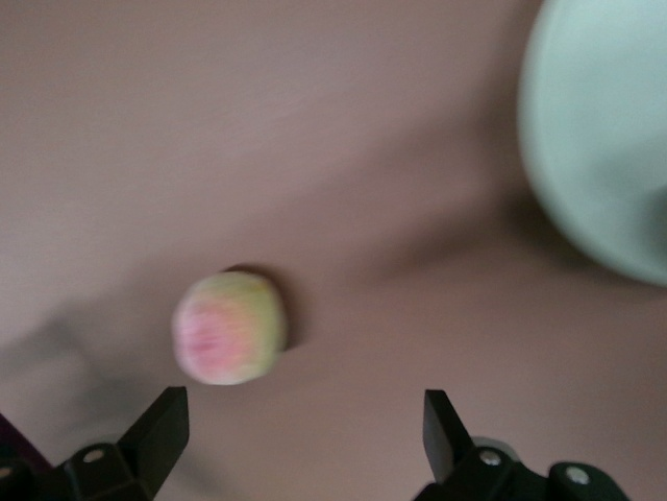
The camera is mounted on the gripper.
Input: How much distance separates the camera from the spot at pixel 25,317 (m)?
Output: Around 0.372 metres
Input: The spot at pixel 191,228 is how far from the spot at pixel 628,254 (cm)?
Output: Around 29.6 centimetres
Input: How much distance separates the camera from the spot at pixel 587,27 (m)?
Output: Around 0.215 metres
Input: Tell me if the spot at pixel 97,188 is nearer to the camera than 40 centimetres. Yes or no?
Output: Yes
